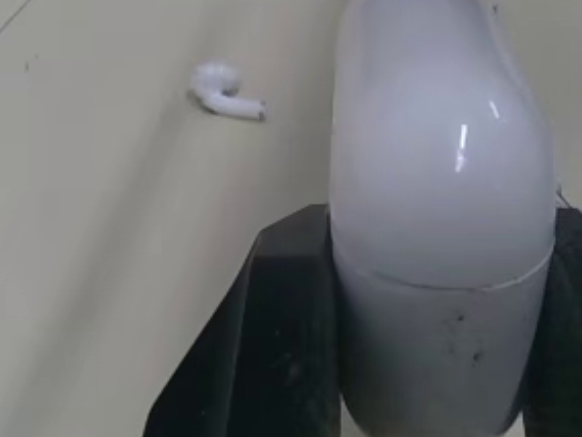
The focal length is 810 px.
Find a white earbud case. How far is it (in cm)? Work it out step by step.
Location: (435, 160)
Edge pixels: (331, 219), (554, 219)
Apparent size = 554 - 331 = 223 px
Physical size ~ 2.0 cm
Depth = focal length * physical size / apparent size = 810 * 2.0 / 223 = 7.3 cm
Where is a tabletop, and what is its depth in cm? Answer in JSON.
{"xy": [11, 282], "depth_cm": 22.5}
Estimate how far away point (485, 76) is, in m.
0.073
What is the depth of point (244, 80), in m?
0.292
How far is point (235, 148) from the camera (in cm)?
26.6
